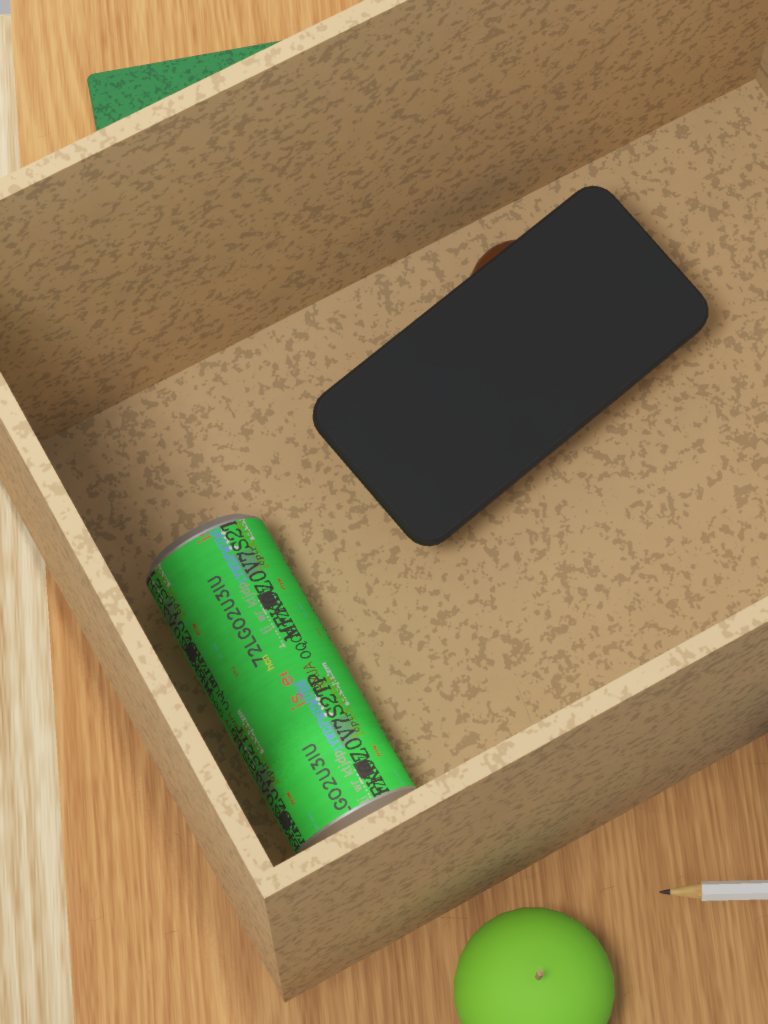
the can @ (275,679) z distance from camera - 0.99 meters
camera depth of the phone @ (509,365) - 1.04 meters
distance from camera to pixel (726,1006) - 1.01 meters
pixel (719,299) depth - 1.10 meters
pixel (272,567) distance to camera - 1.01 meters
estimated depth of pixel (300,0) - 1.15 meters
